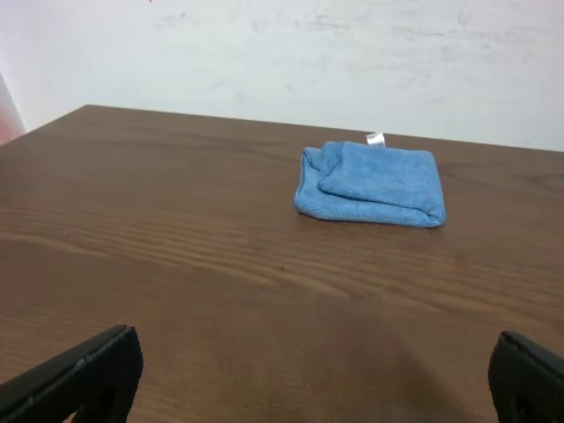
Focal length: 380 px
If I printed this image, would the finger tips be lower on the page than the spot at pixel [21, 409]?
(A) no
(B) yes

A

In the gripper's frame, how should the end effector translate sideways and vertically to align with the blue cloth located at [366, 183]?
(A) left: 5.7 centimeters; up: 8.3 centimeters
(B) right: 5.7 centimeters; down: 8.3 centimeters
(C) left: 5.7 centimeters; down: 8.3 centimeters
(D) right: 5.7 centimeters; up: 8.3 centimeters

B

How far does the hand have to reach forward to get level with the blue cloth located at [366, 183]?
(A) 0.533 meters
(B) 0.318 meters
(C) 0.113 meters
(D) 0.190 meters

B

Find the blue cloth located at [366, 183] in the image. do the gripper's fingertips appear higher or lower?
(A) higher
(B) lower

B

